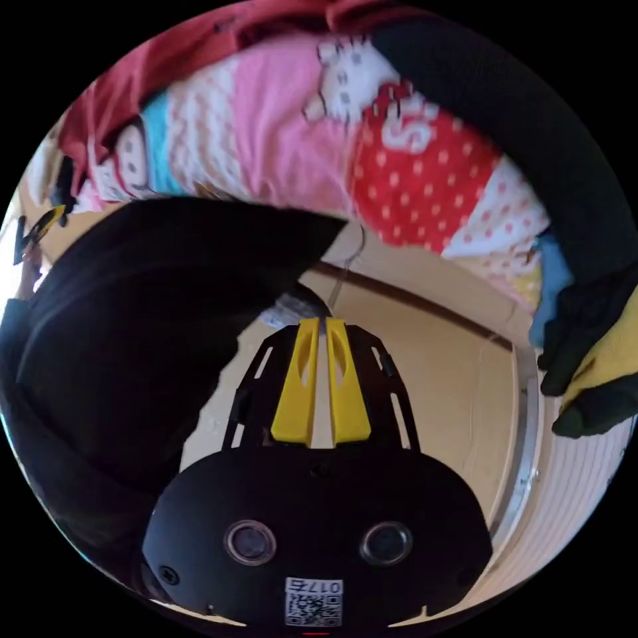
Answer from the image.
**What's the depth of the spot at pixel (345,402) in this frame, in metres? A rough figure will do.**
0.07 metres

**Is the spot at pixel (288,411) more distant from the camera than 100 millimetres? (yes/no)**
no

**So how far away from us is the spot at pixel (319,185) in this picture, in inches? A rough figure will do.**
6 inches

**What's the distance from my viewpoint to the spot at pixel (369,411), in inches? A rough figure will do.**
3 inches

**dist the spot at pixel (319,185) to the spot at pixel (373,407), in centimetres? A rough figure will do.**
19 centimetres

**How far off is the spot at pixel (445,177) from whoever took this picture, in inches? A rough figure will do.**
4 inches

